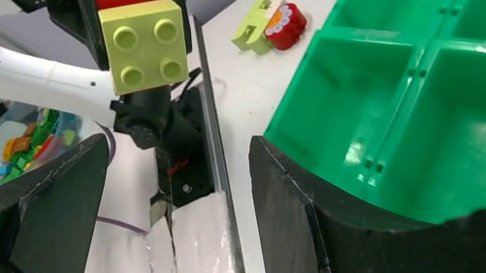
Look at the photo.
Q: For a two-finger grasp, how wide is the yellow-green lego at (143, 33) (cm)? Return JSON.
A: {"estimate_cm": 3.0}
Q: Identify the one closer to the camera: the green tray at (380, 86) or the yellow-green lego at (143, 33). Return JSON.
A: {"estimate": "yellow-green lego"}
